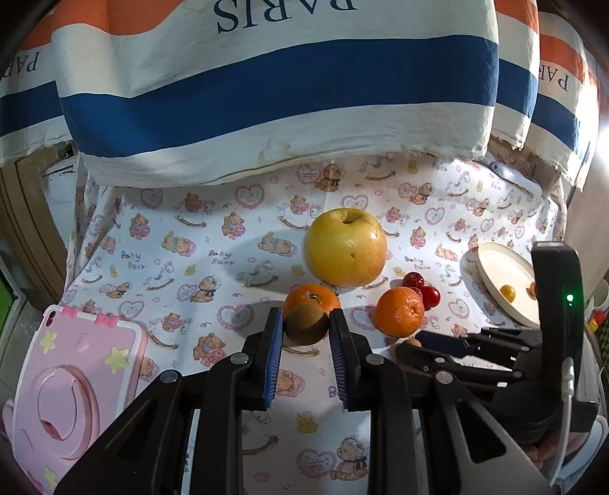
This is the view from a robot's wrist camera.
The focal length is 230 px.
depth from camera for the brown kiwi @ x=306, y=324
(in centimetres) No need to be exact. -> 11 cm, roughly.
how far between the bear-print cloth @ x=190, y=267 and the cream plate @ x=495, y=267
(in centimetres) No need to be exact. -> 47 cm or so.
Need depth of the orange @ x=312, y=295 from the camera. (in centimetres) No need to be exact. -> 19 cm from the camera.
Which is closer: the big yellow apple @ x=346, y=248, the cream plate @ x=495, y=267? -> The big yellow apple is closer.
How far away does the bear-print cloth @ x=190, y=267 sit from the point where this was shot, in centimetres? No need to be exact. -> Maybe 27 cm.
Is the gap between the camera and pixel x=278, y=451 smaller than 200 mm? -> yes
